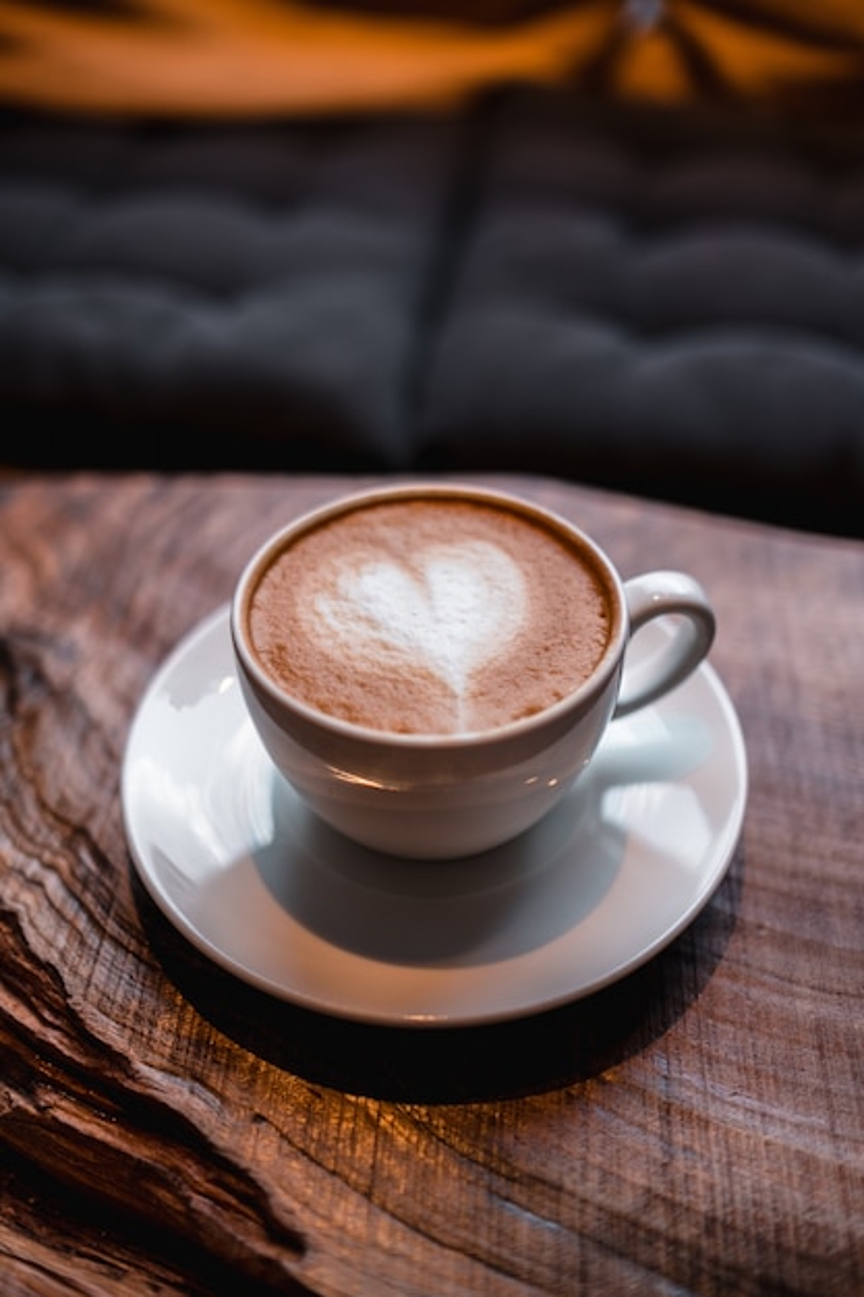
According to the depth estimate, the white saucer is 45 centimeters from the camera.
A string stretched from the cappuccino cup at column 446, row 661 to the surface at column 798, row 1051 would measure 13 centimeters.
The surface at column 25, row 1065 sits 43 centimeters from the camera.
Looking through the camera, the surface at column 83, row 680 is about 53 centimeters away.
